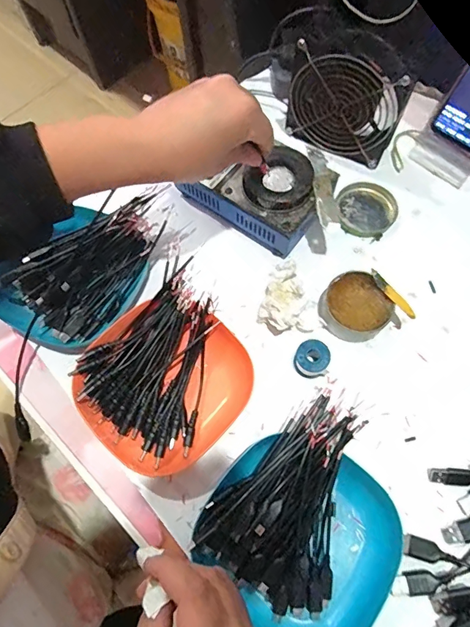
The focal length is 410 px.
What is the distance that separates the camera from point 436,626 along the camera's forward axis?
12.26 inches

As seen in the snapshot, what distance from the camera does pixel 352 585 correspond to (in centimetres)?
30.8

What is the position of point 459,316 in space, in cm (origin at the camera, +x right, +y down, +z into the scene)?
(22.0, 0.3, 40.6)

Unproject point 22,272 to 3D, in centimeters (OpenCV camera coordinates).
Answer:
(-20.7, -4.0, 40.2)

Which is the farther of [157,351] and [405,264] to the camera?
[405,264]

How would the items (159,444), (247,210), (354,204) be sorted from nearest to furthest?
(159,444) → (247,210) → (354,204)

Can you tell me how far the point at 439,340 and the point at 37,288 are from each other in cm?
39.1

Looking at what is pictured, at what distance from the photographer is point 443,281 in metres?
0.420

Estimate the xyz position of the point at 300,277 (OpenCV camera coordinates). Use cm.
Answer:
(6.7, -3.8, 42.8)

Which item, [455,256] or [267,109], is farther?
[267,109]

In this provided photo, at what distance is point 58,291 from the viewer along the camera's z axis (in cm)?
40.3

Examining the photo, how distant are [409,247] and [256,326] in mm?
185

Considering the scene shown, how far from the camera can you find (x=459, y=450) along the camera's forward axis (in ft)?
1.181

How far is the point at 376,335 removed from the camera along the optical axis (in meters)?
0.400

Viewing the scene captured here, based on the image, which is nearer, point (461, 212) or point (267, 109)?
point (461, 212)

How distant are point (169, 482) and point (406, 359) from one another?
9.54 inches

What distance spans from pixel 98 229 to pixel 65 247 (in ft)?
0.123

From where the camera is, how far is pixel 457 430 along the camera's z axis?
366 millimetres

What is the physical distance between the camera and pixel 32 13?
1.312 meters

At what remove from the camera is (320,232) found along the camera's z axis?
1.465ft

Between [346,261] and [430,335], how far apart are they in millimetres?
110

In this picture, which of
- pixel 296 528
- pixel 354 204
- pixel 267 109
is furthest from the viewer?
pixel 267 109

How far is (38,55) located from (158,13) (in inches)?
22.83
